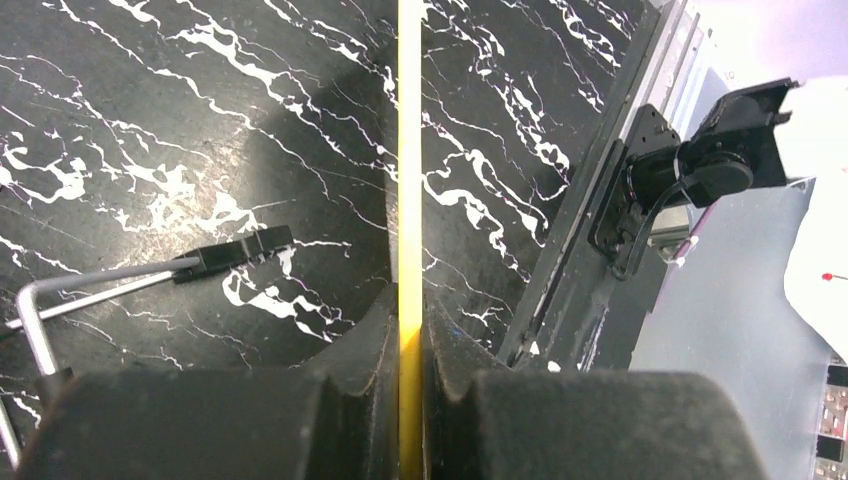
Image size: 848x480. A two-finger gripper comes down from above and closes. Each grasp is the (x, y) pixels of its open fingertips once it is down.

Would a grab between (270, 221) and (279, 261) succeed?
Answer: Yes

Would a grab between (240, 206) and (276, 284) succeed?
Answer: Yes

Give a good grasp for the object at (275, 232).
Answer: [[261, 216], [279, 267]]

